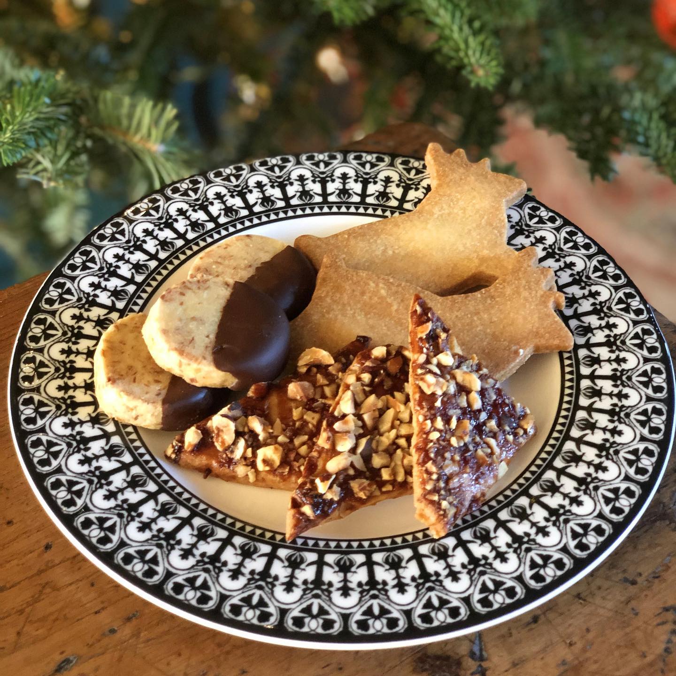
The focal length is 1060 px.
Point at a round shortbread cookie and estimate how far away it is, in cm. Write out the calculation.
Pixel: (217, 333)
Endpoints: (147, 320), (287, 345)
Span in the image = sqrt((287 - 147)^2 + (345 - 320)^2) = 142 px
Physical span: about 4.6 cm
Distance from the camera = focal length * physical span / span in the image = 1060 * 4.6 / 142 = 34.3 cm
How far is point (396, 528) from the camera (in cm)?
32.9
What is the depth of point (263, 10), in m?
0.45
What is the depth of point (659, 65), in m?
0.42
